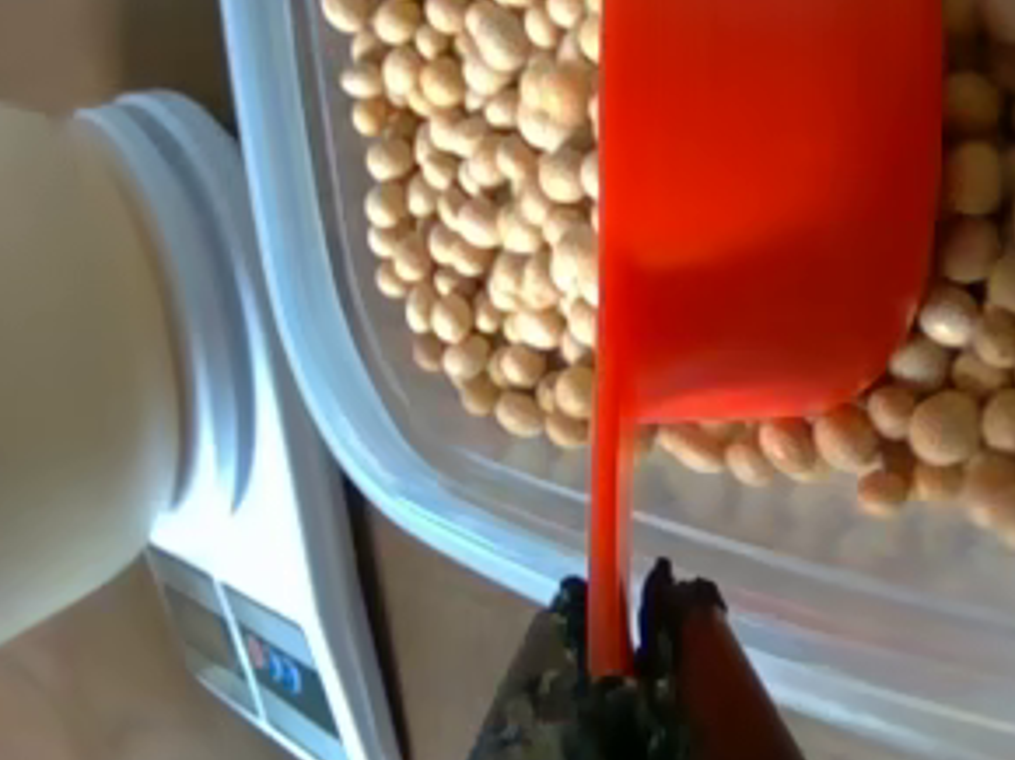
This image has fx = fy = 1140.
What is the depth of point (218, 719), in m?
0.48
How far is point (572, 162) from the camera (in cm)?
14.5
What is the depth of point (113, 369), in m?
0.29
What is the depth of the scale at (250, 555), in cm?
36.9
